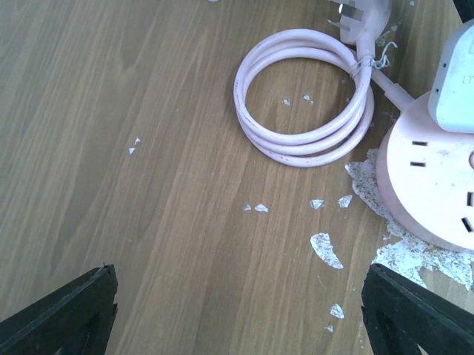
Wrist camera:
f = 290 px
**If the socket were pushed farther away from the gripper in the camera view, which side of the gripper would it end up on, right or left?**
right

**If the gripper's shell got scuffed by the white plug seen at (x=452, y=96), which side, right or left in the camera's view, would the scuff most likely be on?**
right

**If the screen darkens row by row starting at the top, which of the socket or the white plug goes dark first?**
the white plug

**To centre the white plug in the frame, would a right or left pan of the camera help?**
right

